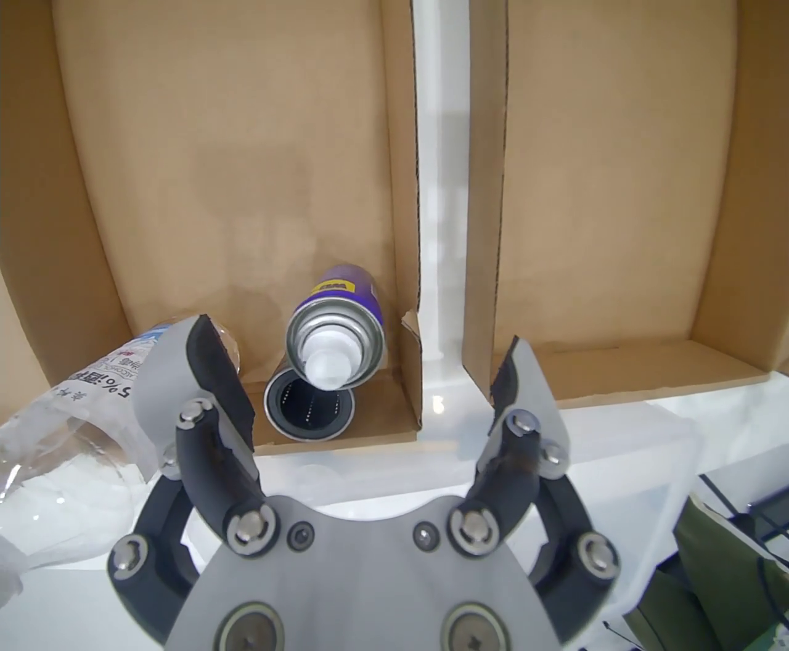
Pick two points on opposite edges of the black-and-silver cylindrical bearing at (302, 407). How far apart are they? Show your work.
Real size ≈ 5.0 cm
Opposite edges: (264, 393), (349, 425)
Size in the image = √((349 − 264)² + (425 − 393)²) = 91 px
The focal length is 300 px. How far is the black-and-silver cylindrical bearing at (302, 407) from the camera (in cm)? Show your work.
Distance from the camera = focal length × real size ÷ size in the image = 300 × 5.0 ÷ 91 = 16.5 cm
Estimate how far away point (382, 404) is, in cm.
20.4
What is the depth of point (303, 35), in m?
0.161
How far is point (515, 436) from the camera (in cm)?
8.5
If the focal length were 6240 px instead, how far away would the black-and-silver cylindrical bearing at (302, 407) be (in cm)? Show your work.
Distance from the camera = focal length × real size ÷ size in the image = 6240 × 5.0 ÷ 91 = 342.9 cm
